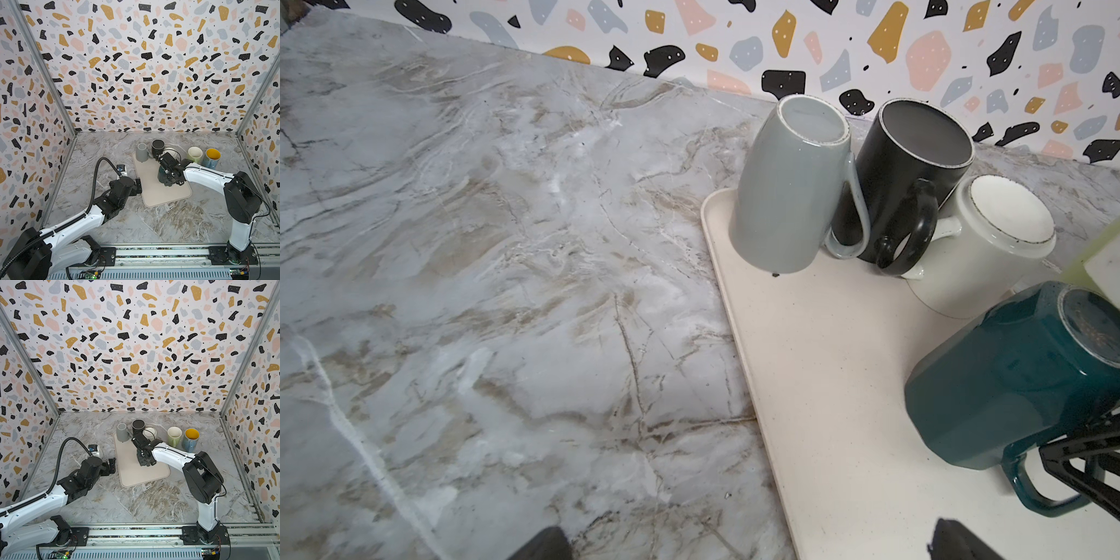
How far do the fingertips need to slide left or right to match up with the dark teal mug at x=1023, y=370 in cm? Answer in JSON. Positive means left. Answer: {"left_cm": -13.5}
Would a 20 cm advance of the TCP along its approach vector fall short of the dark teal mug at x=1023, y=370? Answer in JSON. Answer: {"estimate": false}
